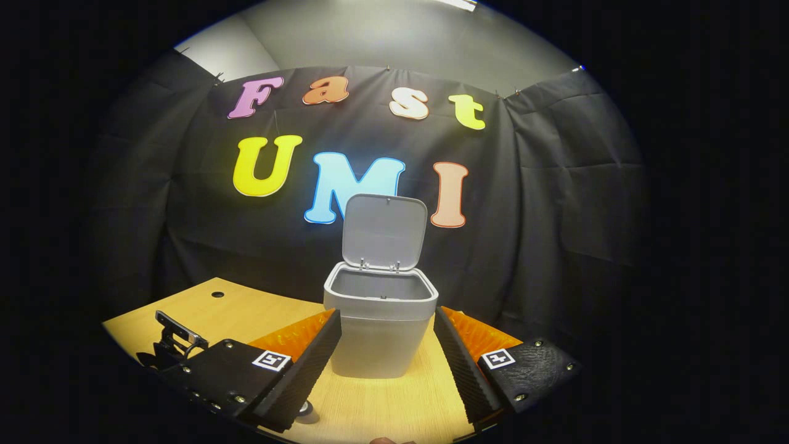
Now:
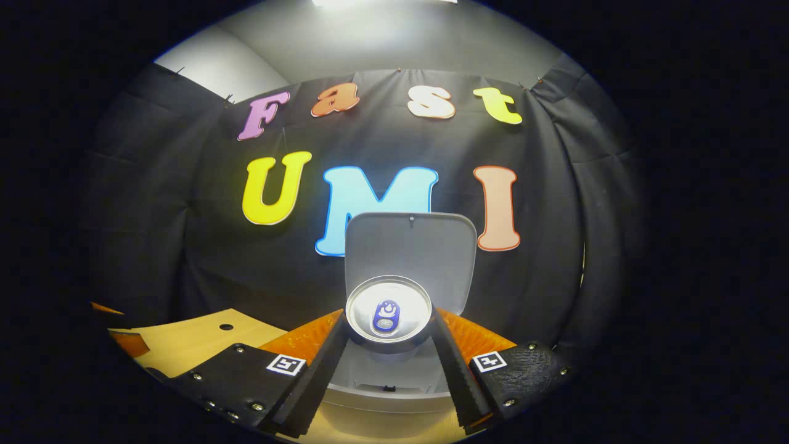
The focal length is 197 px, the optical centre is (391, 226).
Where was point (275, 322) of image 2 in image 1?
[261, 287]
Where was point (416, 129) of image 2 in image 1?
[393, 126]
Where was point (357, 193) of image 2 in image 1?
[341, 175]
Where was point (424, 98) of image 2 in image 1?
[404, 100]
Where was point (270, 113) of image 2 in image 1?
[262, 95]
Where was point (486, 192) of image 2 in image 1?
[441, 182]
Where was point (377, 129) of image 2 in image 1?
[361, 122]
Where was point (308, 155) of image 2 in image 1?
[299, 139]
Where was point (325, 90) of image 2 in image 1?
[318, 80]
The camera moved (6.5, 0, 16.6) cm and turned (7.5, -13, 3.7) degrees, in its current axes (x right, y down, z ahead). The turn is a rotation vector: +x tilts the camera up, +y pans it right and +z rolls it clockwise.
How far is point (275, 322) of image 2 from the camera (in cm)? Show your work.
Match in image 1: (261, 287)
Lens distortion: too large to triangulate
Depth ≈ 55.3 cm
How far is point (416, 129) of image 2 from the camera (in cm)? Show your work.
Match in image 1: (393, 126)
Lens distortion: too large to triangulate
Depth ≈ 62.1 cm
